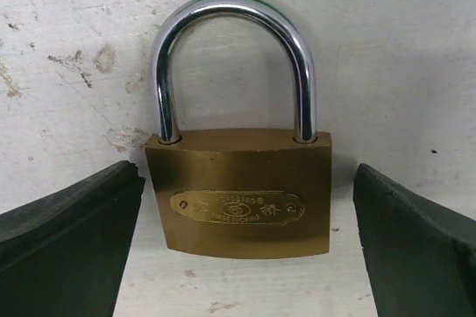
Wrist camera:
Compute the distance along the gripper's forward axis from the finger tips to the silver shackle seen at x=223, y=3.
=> Roughly 2.7 centimeters ahead of the tips.
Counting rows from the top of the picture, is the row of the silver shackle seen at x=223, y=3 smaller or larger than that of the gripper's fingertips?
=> The row number is smaller for the silver shackle seen at x=223, y=3.
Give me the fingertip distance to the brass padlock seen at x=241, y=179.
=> Estimated at 1.4 centimeters.
